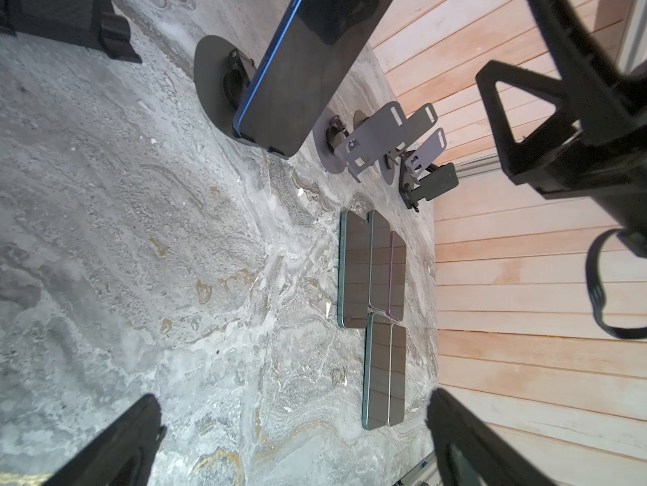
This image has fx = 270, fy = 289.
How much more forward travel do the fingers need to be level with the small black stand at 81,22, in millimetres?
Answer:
Projected onto the approach axis, the distance from the fingertips to the small black stand at 81,22 comes to 109 millimetres.
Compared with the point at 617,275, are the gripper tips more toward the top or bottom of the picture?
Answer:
The gripper tips are closer to the bottom edge than the point at 617,275.
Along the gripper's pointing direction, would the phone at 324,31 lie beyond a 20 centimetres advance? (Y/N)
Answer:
N
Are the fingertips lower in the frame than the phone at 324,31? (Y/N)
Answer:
Y.
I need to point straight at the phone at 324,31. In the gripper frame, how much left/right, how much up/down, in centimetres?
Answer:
Aligning the claw with the phone at 324,31 in the end effector's frame takes 1.9 centimetres to the right and 12.6 centimetres up.
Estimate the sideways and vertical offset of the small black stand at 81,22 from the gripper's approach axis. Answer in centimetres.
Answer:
To line the gripper up with the small black stand at 81,22 in its own frame, it should move 10.8 centimetres to the left and 12.1 centimetres up.
